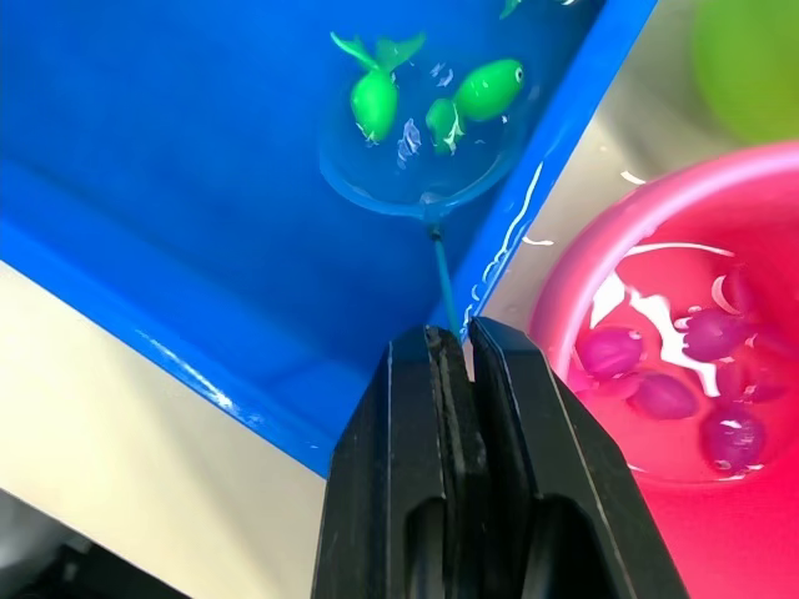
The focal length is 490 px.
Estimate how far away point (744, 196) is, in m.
0.117
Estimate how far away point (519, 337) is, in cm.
8.0
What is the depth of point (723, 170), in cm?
10.7
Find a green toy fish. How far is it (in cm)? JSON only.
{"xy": [372, 99], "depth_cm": 16.2}
